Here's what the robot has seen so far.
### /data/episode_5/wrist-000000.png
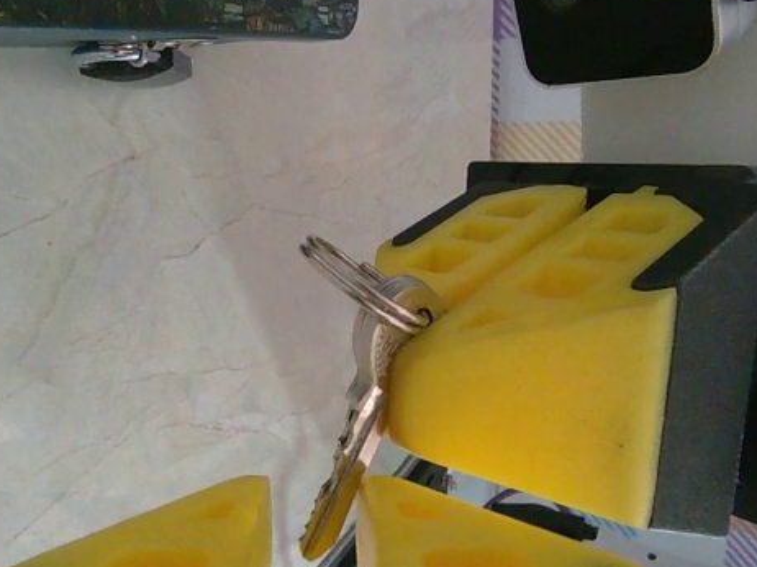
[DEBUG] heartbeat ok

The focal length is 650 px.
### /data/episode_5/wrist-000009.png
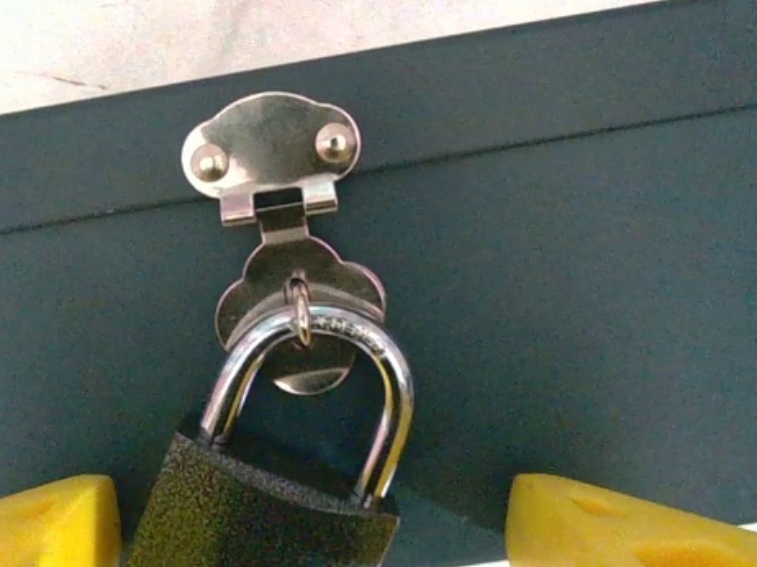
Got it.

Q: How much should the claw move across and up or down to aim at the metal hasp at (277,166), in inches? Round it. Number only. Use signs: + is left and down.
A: 0, -2
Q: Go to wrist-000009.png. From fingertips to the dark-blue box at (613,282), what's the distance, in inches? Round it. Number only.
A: 2
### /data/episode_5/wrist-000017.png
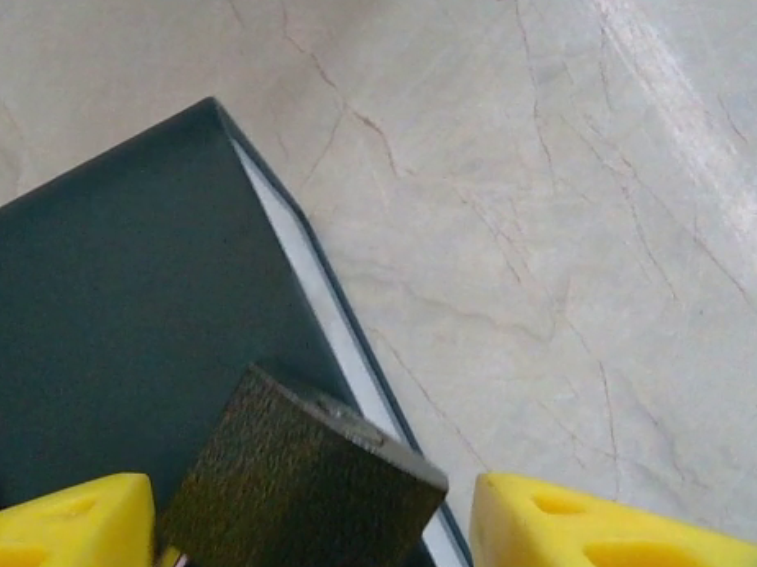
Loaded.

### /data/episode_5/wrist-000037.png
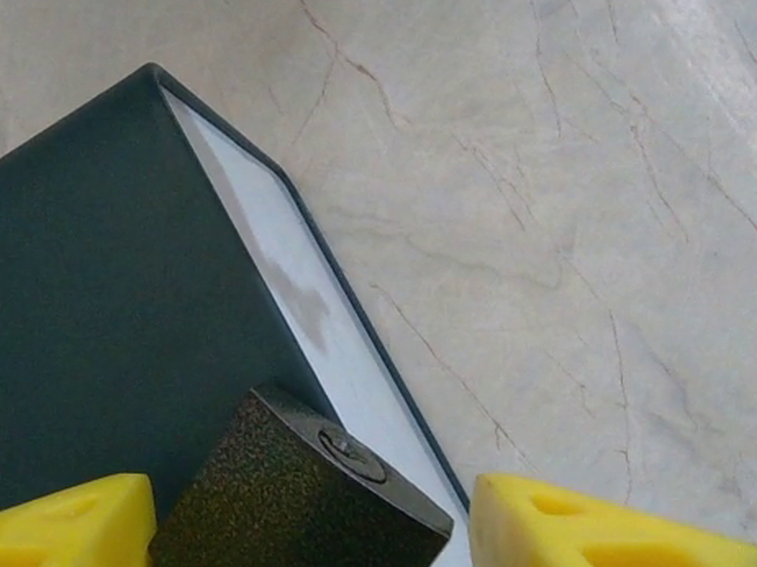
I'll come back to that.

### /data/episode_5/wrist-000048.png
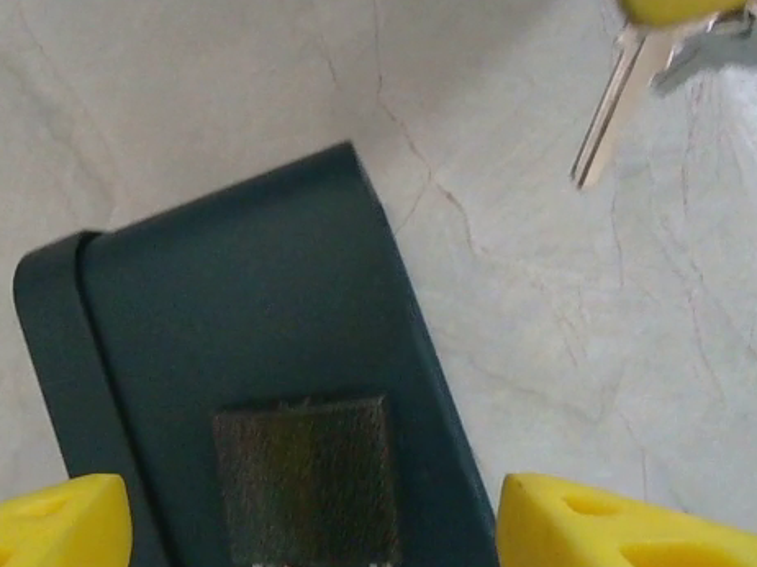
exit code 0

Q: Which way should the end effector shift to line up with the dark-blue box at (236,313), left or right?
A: left
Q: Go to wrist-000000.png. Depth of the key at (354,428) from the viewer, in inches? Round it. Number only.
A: 4
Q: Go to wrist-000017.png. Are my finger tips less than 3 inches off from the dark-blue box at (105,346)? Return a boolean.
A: True
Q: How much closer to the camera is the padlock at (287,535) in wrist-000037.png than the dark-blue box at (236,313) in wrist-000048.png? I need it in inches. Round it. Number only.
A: 2
